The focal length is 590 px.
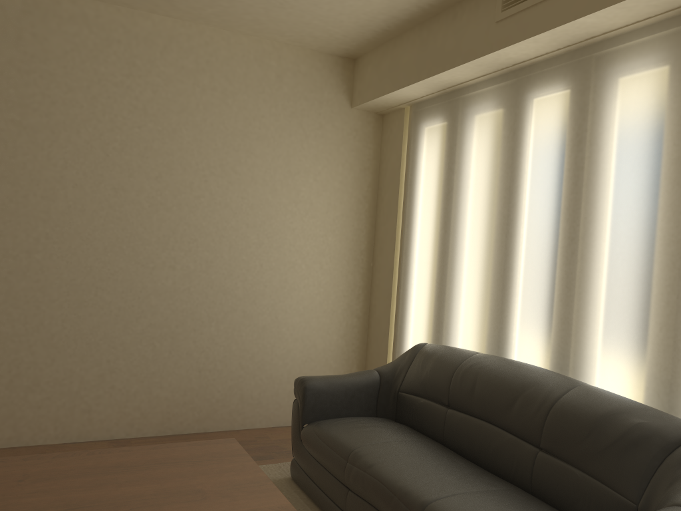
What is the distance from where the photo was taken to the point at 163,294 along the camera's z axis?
425cm

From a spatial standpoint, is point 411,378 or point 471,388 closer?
point 471,388

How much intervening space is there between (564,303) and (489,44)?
58.9 inches

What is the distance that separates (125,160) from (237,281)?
118cm

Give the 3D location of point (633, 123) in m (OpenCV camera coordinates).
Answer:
(1.38, -0.62, 2.79)

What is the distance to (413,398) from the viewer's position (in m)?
3.53

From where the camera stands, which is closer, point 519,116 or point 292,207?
point 519,116

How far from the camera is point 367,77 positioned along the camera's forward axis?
4626 mm

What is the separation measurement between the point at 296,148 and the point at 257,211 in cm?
60

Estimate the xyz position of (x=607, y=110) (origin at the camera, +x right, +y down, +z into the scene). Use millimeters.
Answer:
(1322, -719, 2920)

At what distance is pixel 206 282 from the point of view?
4388 mm

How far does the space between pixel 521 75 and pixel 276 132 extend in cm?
191

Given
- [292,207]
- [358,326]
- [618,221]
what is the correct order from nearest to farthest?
[618,221] → [292,207] → [358,326]

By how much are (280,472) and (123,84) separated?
9.23ft

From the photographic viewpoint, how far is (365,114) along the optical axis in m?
4.91

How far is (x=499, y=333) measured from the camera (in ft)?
11.6

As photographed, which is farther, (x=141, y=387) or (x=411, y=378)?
(x=141, y=387)

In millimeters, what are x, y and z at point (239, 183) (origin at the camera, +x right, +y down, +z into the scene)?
(-768, -546, 4464)

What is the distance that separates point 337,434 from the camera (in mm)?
3195

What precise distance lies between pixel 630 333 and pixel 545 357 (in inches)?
21.4

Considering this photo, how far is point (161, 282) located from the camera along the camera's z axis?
425 cm

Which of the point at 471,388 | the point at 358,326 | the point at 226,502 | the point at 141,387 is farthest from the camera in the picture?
the point at 358,326

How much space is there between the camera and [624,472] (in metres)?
2.26
